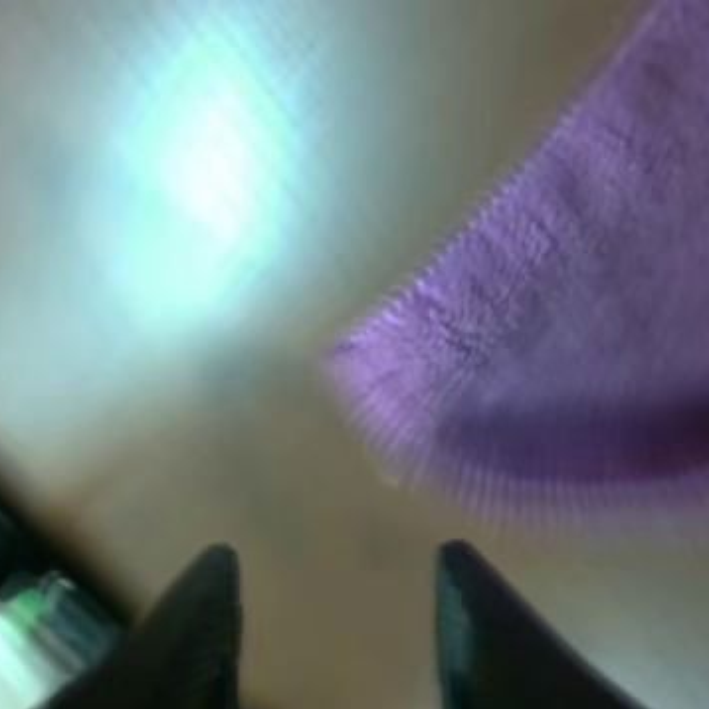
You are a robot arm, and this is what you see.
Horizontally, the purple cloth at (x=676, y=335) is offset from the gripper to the right.
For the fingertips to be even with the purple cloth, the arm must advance 10 cm.
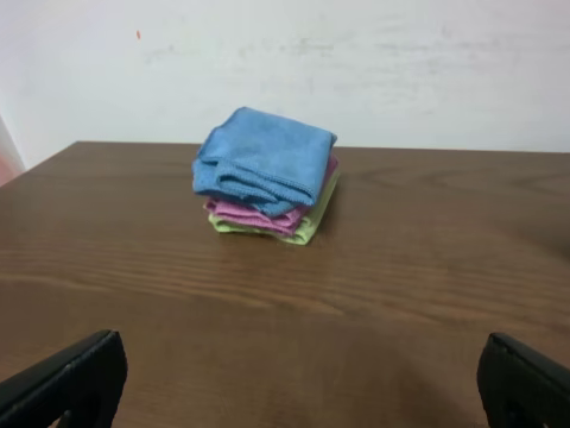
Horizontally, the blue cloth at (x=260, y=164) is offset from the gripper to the left.
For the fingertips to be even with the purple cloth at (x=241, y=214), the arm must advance 28 cm.
